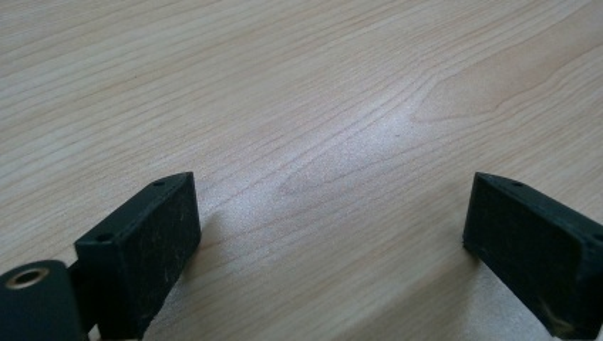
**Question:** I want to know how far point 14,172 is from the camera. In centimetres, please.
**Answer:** 11.1

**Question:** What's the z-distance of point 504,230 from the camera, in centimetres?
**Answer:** 7.5

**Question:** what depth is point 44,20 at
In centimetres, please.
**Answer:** 14.8

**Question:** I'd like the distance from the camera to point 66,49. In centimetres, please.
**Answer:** 14.0

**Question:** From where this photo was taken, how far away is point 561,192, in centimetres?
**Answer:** 10.9

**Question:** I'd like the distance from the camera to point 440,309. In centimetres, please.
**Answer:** 9.2

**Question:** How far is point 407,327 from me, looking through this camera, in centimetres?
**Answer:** 8.9

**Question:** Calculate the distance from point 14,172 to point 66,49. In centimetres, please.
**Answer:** 6.3

